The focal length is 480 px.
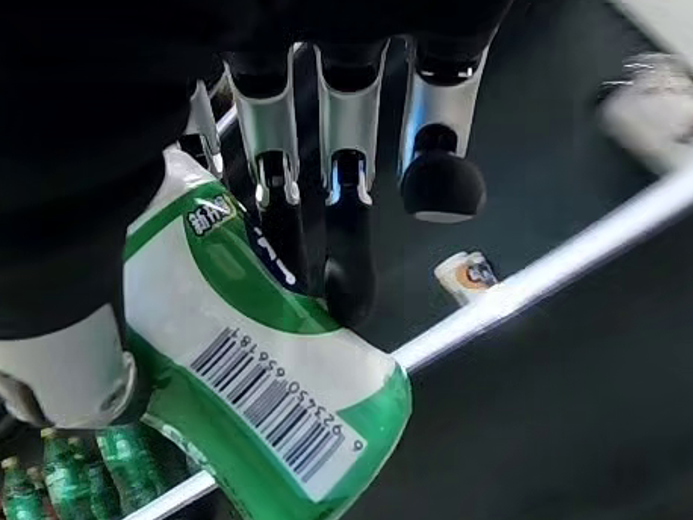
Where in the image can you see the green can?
(257, 380)

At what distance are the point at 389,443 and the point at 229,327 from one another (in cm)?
5.0

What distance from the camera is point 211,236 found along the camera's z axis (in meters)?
0.117

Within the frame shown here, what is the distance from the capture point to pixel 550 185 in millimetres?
655

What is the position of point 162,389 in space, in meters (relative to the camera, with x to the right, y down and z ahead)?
(-0.044, 0.031, 0.111)

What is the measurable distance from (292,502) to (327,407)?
22 millimetres

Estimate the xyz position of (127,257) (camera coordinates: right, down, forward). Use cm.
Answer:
(-5.1, 0.0, 10.8)

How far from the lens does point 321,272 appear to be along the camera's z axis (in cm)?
14.7

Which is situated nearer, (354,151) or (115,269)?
(115,269)

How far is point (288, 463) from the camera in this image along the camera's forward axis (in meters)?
0.112

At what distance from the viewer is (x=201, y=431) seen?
110 mm

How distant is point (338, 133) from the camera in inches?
5.79

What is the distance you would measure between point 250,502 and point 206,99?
127 mm

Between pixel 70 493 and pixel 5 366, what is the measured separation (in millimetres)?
857

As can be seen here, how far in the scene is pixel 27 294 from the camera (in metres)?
0.067

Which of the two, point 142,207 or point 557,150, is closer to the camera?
point 142,207

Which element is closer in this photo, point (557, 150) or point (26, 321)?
point (26, 321)

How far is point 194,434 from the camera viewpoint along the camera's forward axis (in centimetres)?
11.0
